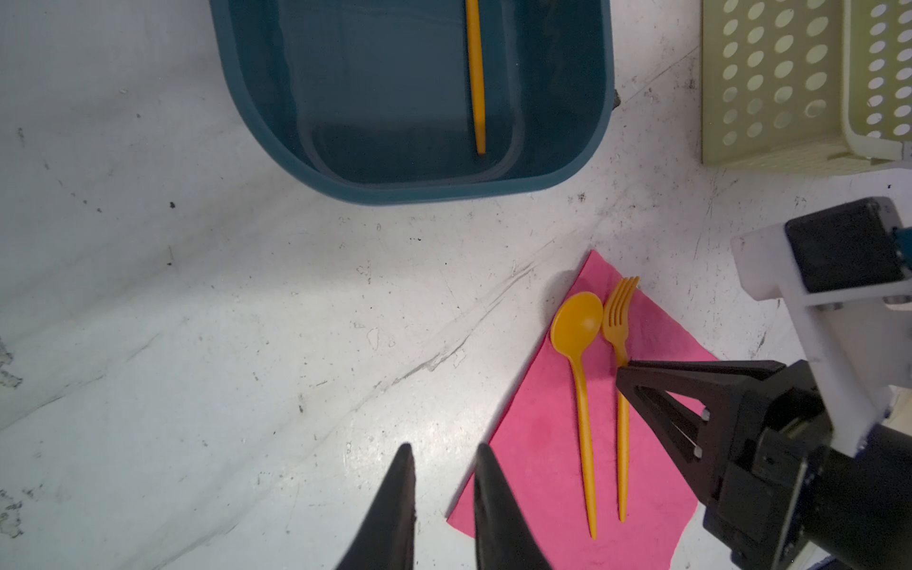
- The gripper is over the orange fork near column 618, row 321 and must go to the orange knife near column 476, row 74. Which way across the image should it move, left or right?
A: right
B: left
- B
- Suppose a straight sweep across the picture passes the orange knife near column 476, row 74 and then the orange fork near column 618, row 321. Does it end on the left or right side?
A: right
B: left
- A
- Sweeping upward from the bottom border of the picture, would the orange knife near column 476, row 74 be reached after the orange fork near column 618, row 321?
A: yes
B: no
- A
